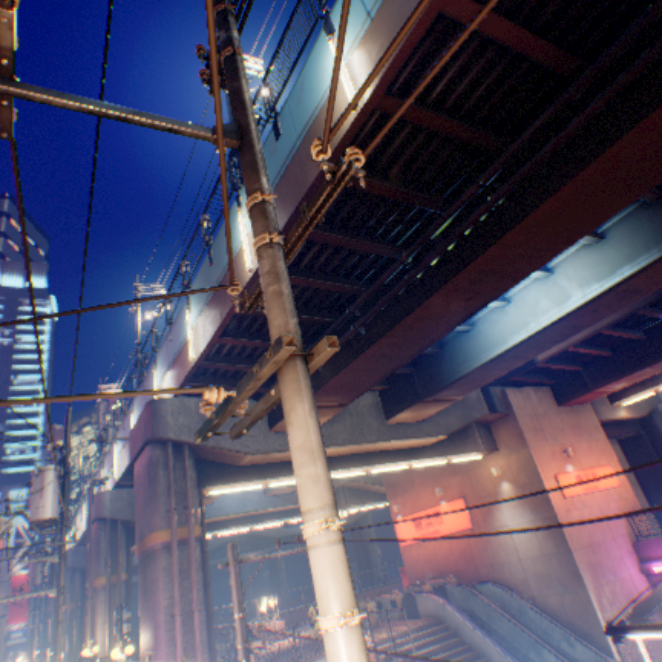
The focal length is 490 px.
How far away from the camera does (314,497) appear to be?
277cm

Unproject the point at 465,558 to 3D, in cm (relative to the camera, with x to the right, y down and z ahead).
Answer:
(720, 1213, 2781)

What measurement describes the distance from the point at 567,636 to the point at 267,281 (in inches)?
994

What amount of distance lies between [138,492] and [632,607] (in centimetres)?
1518

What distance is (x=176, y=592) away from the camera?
1517 centimetres

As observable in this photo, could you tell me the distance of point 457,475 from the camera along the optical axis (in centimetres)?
2834

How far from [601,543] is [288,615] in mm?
20998

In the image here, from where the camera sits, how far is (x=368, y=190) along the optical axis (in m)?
9.69

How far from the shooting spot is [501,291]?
12.1 meters

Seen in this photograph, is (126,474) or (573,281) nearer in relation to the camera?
(573,281)

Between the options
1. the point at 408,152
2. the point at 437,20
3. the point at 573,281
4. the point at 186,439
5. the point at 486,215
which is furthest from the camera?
the point at 186,439

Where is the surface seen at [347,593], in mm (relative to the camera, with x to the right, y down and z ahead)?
(78, 1309, 2598)

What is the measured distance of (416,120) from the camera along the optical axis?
27.2 feet

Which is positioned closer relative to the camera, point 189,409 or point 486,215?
point 486,215

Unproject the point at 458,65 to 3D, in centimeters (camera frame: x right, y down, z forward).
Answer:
(209, -436, 772)

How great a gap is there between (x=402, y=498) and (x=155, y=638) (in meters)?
19.8

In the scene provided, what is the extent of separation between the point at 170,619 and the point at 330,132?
16259 millimetres

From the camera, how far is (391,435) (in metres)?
21.3

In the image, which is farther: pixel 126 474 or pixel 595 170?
pixel 126 474

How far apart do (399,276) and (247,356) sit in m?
6.59

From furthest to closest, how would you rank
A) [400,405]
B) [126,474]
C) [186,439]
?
[126,474] → [400,405] → [186,439]

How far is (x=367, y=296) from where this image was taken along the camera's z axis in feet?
42.6

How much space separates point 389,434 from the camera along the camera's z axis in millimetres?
21268
